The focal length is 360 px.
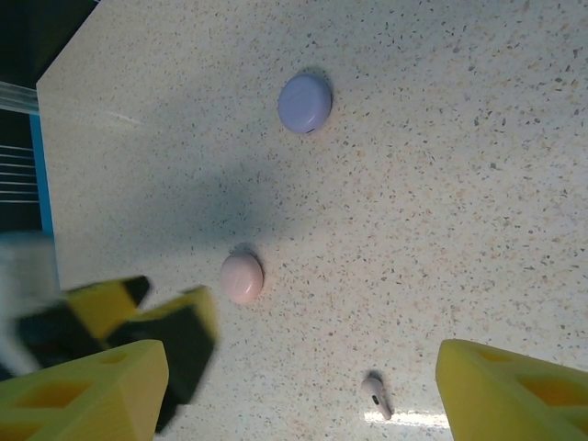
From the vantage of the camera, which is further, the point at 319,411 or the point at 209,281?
the point at 209,281

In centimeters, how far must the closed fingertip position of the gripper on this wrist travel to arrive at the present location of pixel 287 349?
25.8

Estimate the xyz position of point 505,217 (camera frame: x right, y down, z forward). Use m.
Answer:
(0.135, -0.004, 0.229)

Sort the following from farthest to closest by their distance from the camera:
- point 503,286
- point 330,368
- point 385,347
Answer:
point 330,368, point 385,347, point 503,286

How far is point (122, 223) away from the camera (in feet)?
1.67

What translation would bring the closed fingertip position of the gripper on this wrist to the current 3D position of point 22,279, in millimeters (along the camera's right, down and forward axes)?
(-140, -6, 87)

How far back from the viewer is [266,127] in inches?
13.64

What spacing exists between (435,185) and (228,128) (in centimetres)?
22.3

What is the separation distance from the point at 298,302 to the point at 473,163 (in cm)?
18.5

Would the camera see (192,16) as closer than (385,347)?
No

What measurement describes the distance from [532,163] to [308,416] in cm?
27.2

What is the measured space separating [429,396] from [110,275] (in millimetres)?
467

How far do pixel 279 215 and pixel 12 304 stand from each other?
21.1cm

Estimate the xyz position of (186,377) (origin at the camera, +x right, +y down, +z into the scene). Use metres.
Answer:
(-0.062, 0.087, 0.204)

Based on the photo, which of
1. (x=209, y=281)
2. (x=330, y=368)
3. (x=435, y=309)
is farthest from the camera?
(x=209, y=281)

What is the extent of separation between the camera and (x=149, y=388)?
8.4 centimetres

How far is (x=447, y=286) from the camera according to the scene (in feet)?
0.82

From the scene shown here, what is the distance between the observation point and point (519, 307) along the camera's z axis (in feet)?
0.74

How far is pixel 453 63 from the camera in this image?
0.806 feet

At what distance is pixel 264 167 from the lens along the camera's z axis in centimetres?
35.0

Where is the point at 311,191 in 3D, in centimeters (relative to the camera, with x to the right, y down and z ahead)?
(1.5, -2.9, 31.7)

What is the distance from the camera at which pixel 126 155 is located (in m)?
0.50

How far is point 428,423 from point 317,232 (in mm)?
167

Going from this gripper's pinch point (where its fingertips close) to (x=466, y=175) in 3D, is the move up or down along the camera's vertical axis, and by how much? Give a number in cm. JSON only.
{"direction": "up", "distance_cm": 6.8}

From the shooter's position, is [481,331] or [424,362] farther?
[424,362]

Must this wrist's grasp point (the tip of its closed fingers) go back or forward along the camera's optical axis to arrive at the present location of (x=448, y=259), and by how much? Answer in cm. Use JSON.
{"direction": "forward", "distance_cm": 15.7}

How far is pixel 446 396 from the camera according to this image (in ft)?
0.29
